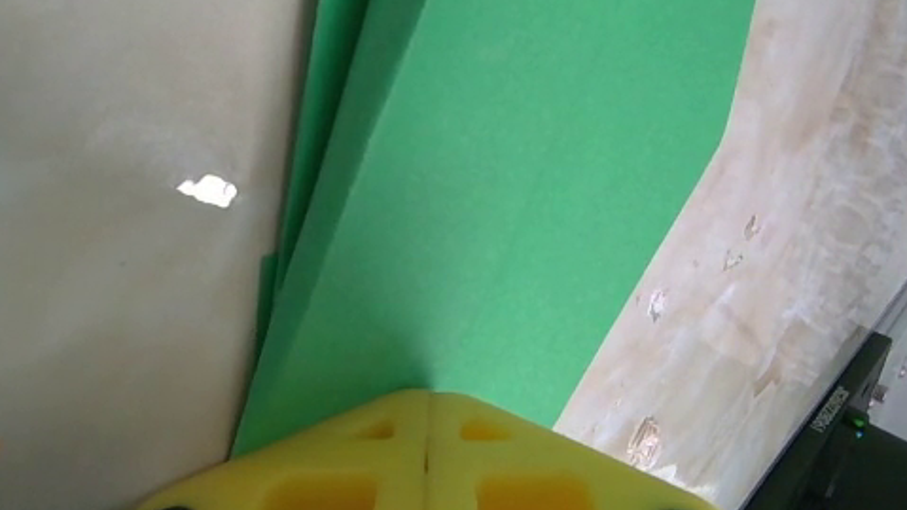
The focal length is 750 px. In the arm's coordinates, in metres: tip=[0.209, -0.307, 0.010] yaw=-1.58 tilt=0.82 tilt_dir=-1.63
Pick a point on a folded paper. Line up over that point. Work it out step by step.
Folded paper: at (584, 76)
Spot straight below the gripper: (415, 422)
Gap right in the picture ≈ 0.028 m
Gap up in the picture ≈ 0.039 m
Picture right, in the arm's axes = (cos(yaw), sin(yaw)) = (cos(-1.58), sin(-1.58)) = (-0.009, -1.000)
Picture up, in the arm's axes = (-sin(yaw), cos(yaw)) = (1.000, -0.009)
Move = gap right * picture right + gap up * picture up = 0.028 * (-0.009, -1.000) + 0.039 * (1.000, -0.009) = (0.039, -0.028) m
Goal = tip + move = (0.209, -0.307) + (0.039, -0.028) = (0.248, -0.335) m
Length of the move = sqrt(0.039^2 + (-0.028)^2) = 0.048 m
Lined up before moving (within 0.02 m)? 0.048 >= 0.02, so no
